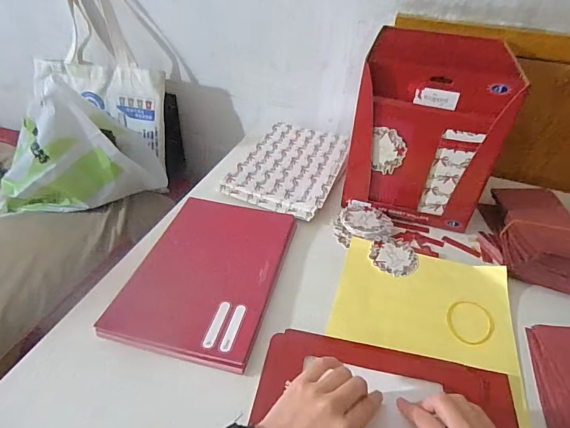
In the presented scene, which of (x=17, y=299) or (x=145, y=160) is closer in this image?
(x=17, y=299)

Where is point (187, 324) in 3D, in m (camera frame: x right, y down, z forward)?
(-0.112, 0.128, 0.450)

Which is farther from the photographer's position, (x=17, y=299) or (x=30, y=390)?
(x=17, y=299)

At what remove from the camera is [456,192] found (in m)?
0.583

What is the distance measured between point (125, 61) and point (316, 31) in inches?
16.39

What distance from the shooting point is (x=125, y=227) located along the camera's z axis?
0.776 m

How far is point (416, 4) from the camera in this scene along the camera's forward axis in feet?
2.287

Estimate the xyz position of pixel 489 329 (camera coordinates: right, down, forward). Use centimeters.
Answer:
(24.7, 14.0, 47.2)

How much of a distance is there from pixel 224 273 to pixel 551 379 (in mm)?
389

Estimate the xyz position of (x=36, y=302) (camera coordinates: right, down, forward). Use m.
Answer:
(-0.405, 0.144, 0.634)

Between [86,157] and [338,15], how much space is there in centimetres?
55.1

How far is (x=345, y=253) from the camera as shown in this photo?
56.8cm

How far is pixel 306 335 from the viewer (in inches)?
17.91

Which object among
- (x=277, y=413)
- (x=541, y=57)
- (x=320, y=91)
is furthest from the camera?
(x=320, y=91)

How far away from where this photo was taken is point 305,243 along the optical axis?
57.9 cm

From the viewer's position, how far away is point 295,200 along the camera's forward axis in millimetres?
634

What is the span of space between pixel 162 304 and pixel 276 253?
16.5 cm

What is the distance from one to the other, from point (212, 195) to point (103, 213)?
0.289 m

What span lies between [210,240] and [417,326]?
0.295 m

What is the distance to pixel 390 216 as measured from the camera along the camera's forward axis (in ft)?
2.096

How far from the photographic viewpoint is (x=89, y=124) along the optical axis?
0.704m

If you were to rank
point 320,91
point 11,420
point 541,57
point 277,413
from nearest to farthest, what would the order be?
1. point 277,413
2. point 11,420
3. point 541,57
4. point 320,91

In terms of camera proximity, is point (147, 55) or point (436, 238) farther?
point (147, 55)
